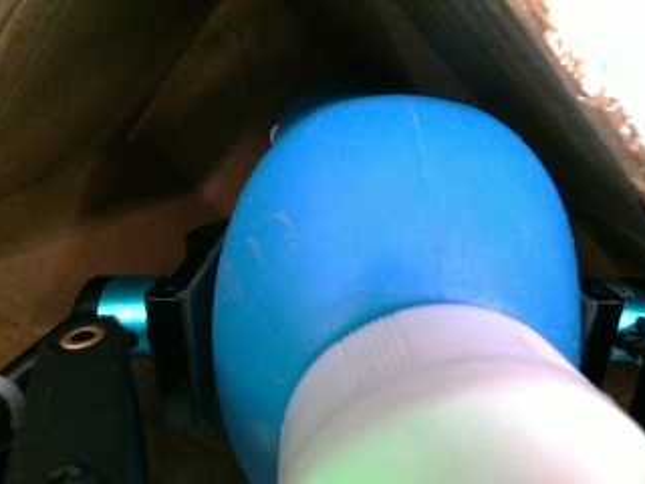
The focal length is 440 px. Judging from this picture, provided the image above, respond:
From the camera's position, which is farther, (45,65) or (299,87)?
(299,87)

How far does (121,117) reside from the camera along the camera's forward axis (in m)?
0.172

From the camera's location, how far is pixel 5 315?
3.33 inches

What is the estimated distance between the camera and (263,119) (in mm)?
209

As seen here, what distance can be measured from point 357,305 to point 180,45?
6.16 inches

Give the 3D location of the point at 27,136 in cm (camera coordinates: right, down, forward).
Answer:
(-6.5, -2.3, 9.6)

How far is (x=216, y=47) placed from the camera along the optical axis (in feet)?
0.648

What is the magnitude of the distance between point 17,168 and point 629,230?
13.0cm

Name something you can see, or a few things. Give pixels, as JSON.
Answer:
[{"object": "blue bottle", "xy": [392, 243]}]

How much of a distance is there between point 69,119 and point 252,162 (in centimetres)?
10.6

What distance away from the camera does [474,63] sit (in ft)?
0.248

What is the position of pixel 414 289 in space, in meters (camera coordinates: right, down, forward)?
(0.014, 0.007, 0.065)

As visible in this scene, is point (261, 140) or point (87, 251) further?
point (261, 140)

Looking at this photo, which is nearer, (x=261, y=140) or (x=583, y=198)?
(x=583, y=198)

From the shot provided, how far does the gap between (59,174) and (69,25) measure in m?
0.072

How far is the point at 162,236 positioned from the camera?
15.8cm

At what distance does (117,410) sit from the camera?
2.39 inches

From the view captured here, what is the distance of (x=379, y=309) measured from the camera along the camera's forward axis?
6.5 centimetres
